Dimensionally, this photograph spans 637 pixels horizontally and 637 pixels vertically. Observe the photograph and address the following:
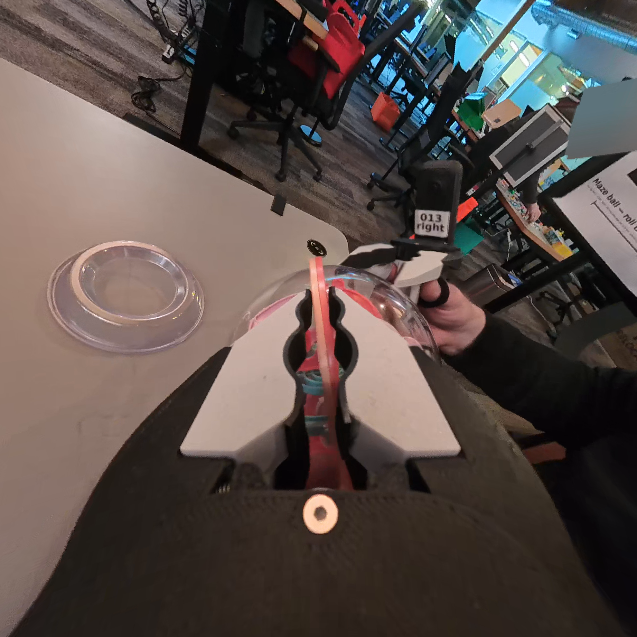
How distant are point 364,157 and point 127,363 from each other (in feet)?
10.941

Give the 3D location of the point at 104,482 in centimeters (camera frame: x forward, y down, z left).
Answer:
(5.8, 3.4, 4.4)

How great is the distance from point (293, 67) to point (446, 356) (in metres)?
1.776

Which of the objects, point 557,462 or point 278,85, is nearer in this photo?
point 557,462

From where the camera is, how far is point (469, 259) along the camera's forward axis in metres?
3.074

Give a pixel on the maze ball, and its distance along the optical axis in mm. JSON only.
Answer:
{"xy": [385, 305], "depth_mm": 179}

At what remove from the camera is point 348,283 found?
0.604ft

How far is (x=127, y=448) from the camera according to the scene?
0.211ft

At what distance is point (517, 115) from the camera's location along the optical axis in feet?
7.975

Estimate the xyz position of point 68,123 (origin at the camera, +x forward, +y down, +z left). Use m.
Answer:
(0.303, -0.207, 0.265)

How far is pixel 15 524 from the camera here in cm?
15.1

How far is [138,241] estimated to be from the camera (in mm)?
275

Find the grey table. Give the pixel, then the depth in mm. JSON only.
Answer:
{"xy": [62, 169], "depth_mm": 273}

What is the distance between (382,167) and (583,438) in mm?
3381

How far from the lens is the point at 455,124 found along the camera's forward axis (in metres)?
3.159

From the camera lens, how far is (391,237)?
2.296 meters

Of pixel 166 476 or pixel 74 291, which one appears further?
pixel 74 291

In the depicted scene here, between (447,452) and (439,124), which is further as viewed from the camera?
(439,124)

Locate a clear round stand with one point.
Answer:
(125, 296)

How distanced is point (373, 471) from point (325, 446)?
0.197ft

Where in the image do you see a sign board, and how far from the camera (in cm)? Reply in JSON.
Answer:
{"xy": [618, 233], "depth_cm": 40.8}
